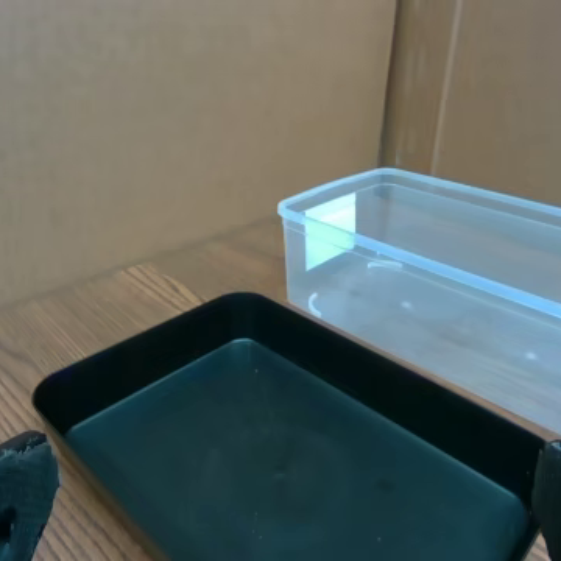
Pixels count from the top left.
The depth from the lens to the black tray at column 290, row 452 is 12.8 in.
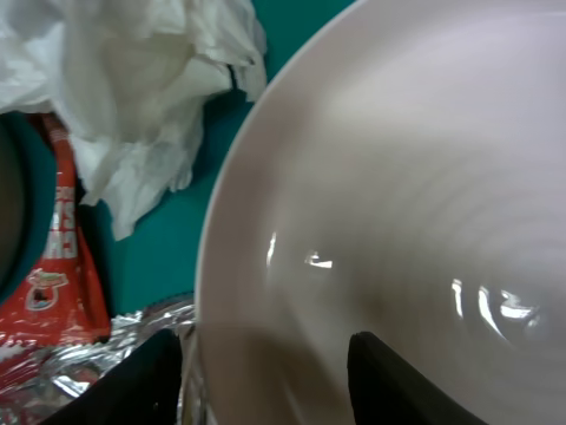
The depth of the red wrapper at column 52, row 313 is 4.7 in.
